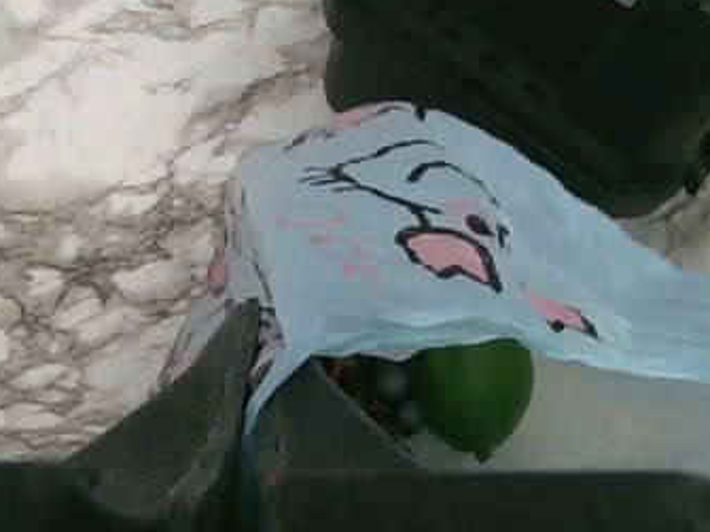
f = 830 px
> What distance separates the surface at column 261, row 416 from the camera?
9.7 cm
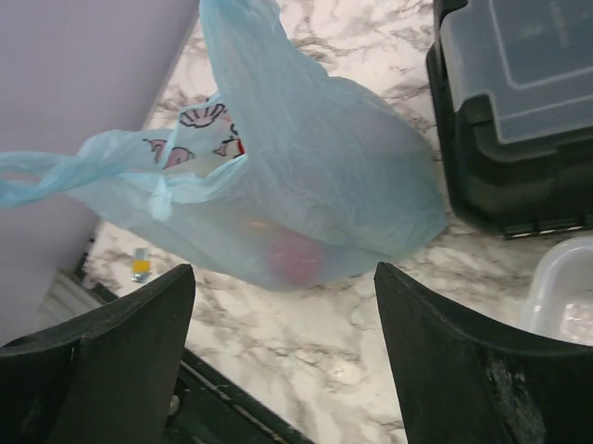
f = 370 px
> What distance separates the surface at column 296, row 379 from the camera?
45.6 cm
